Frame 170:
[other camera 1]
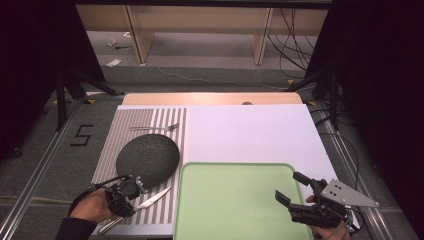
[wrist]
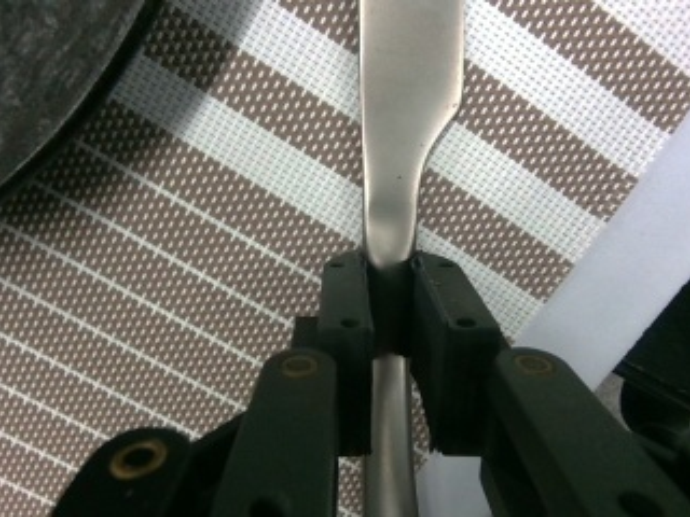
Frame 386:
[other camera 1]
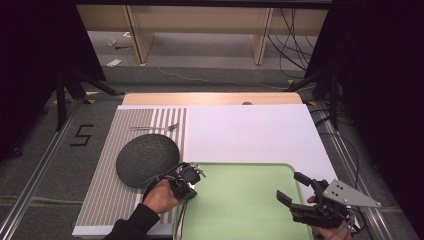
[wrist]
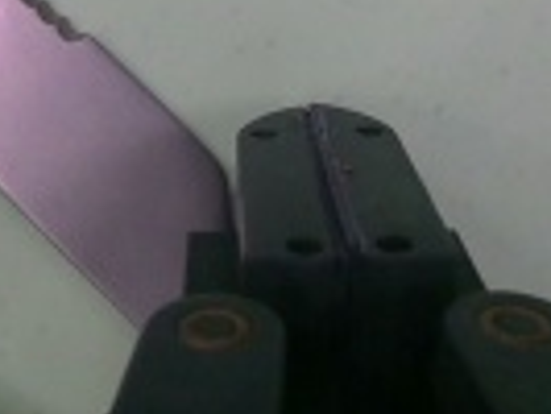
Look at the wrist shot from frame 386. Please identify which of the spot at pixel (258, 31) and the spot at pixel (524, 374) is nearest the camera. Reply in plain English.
Should be the spot at pixel (524, 374).
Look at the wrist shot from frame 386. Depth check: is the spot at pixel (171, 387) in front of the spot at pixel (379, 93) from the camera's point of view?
yes
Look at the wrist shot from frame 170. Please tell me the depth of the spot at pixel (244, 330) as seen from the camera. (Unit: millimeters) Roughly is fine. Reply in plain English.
Maybe 114 mm.
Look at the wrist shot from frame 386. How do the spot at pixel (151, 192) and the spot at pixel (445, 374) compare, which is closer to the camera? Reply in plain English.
The spot at pixel (445, 374) is the nearer one.
